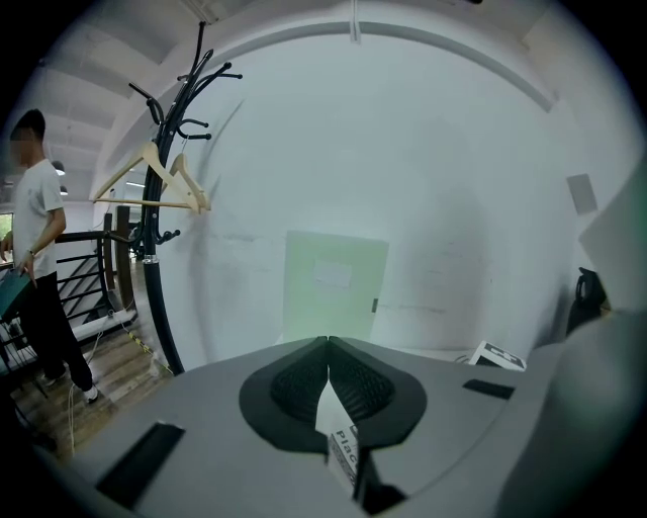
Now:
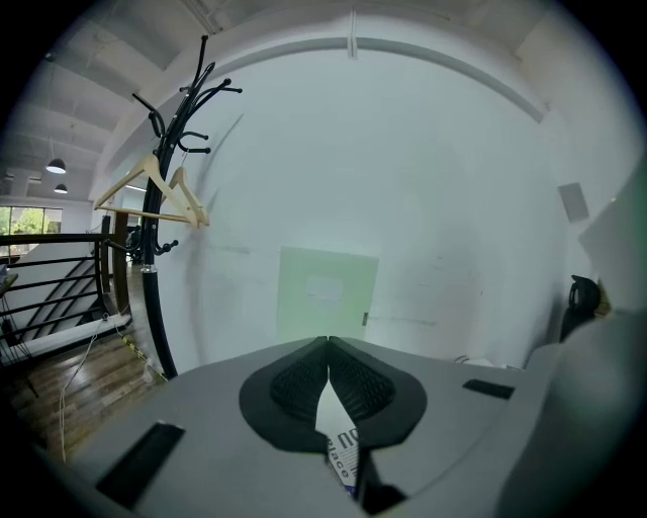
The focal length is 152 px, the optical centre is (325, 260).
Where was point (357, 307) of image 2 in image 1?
[366, 293]
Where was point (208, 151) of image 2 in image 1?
[209, 137]
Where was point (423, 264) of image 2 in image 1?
[433, 250]
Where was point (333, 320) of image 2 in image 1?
[341, 307]
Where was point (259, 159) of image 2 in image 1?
[261, 144]
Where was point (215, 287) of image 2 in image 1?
[219, 277]
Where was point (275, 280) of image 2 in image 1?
[281, 268]
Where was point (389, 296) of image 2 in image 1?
[399, 283]
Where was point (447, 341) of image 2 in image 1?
[455, 329]
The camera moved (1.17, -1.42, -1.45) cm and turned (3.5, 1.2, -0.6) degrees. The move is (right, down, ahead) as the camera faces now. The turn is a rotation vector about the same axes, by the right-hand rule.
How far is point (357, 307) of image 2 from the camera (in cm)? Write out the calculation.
In image 1: (366, 293)
Lens distortion: small
Without the rotation = (366, 293) rotated by (-3.5, -1.2, 0.6) degrees = (363, 303)
Shift in x = 363 − 357 = 6 px, too small to triangulate
Depth ≈ 36.6 cm
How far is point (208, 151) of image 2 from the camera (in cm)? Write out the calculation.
In image 1: (209, 137)
Lens distortion: too large to triangulate
Depth ≈ 37.5 cm
